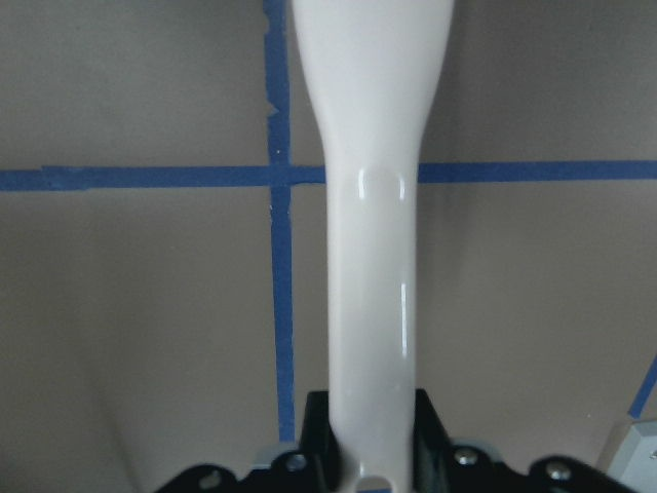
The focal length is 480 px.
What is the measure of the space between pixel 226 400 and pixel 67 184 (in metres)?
0.150

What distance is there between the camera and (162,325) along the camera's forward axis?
0.252 meters

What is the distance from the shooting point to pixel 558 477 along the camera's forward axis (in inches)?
4.02

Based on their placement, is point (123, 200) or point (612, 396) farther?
point (612, 396)

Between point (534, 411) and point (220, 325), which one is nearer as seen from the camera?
point (220, 325)

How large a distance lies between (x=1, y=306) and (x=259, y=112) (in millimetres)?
163

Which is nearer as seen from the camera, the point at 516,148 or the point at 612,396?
the point at 516,148

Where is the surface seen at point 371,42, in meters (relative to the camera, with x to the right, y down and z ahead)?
(0.009, -0.047, 0.110)

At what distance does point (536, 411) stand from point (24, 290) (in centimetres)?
31.4

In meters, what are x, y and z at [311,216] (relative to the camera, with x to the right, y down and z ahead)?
(-0.009, -0.015, 0.230)

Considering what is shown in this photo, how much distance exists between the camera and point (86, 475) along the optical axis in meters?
0.302

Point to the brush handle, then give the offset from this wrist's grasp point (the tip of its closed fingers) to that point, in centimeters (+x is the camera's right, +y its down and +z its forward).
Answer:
[371, 205], offset (-0.2, -6.8, -4.3)

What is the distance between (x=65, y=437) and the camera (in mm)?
285

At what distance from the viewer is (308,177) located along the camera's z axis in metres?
0.220

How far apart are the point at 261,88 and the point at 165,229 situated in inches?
3.16

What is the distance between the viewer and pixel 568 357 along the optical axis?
0.976 feet

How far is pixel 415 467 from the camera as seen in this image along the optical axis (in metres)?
0.139

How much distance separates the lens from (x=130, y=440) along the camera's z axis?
0.956ft
